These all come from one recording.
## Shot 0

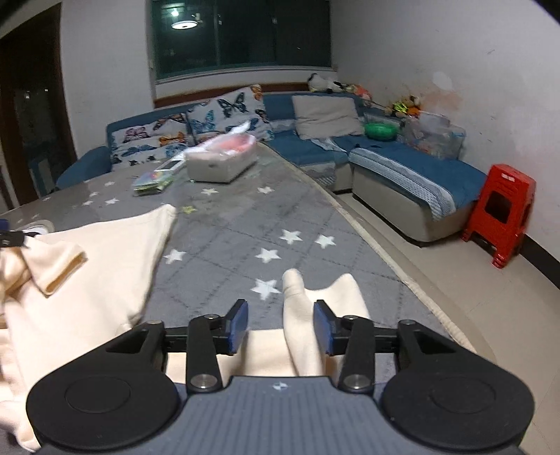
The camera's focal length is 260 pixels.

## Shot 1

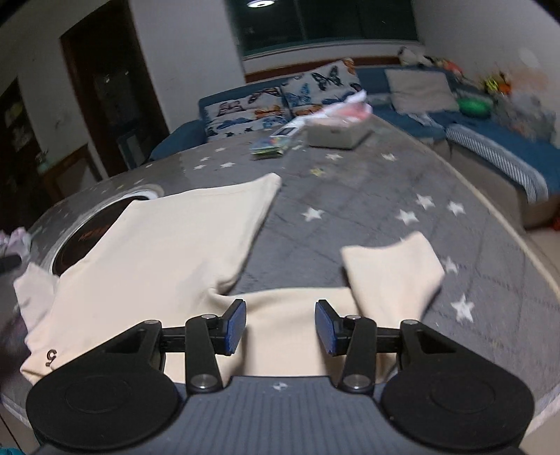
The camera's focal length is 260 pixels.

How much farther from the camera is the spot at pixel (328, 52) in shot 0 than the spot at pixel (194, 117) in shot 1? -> 0.53 metres
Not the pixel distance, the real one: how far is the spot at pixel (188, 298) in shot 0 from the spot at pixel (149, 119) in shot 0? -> 1.97 metres
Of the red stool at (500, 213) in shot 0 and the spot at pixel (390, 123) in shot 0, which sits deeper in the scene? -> the spot at pixel (390, 123) in shot 0
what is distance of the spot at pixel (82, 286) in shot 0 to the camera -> 0.21 metres
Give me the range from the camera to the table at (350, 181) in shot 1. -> 0.31 metres
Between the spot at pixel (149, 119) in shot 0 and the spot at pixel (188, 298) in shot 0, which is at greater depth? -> the spot at pixel (149, 119) in shot 0
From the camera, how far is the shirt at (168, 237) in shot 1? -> 0.29 metres
